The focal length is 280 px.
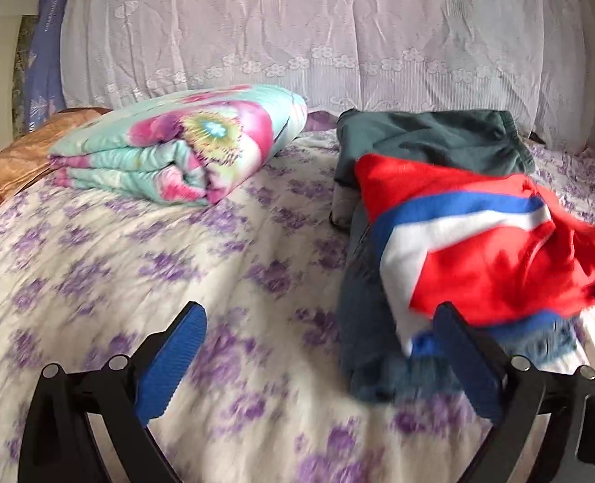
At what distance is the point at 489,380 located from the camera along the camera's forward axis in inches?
2.32

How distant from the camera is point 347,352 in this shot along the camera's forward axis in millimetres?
150

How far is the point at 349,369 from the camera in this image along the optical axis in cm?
15.1

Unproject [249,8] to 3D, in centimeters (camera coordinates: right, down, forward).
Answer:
(-13.3, -56.7, 49.8)

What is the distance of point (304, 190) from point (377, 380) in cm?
30.6

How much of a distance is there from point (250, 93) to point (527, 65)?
65.2 cm

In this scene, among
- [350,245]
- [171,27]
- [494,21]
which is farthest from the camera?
[171,27]

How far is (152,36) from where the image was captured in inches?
21.32

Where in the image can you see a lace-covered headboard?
[321, 22]

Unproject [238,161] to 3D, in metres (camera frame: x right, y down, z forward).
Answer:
(-0.075, -0.101, 0.338)

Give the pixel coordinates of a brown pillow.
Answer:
[5, 170]

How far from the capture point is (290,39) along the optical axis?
0.54 metres

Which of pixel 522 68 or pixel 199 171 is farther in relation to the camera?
pixel 522 68

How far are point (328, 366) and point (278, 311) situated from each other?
0.197 ft

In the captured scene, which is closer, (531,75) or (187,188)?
(187,188)

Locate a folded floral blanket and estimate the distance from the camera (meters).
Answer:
(176, 148), 0.301 meters

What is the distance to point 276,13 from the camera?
0.50 metres

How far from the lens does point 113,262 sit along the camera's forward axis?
0.22m

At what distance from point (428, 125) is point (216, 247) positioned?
285 millimetres

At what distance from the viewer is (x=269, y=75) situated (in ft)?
1.97

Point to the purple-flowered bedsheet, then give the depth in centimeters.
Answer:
(140, 271), 21.5 centimeters
